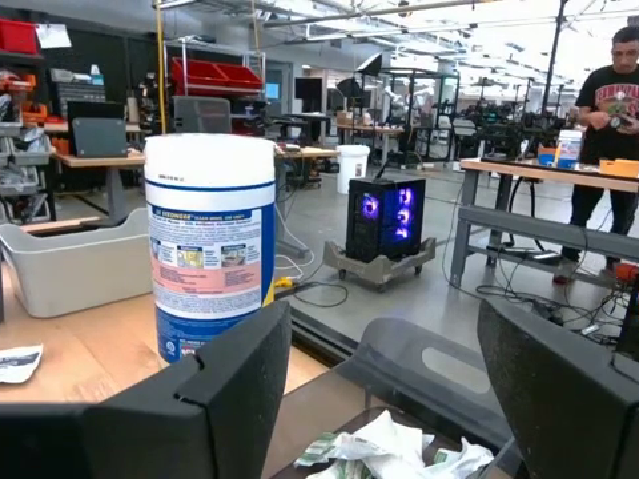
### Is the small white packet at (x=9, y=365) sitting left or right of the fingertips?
left

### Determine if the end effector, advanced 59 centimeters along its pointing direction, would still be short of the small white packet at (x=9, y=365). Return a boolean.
false

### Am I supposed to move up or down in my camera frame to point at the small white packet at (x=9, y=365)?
down

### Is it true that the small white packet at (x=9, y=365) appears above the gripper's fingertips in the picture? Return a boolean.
false

